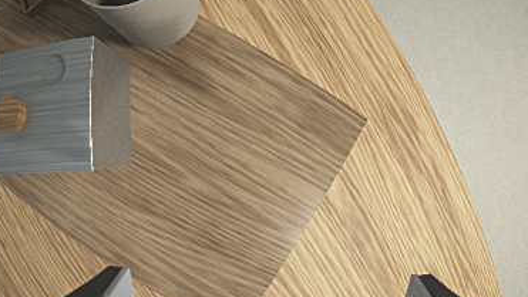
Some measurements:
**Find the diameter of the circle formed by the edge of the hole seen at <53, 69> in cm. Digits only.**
2.0

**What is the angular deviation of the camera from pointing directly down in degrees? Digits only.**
5

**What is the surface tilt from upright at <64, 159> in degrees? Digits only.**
90

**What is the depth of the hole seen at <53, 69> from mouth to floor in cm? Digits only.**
0.4

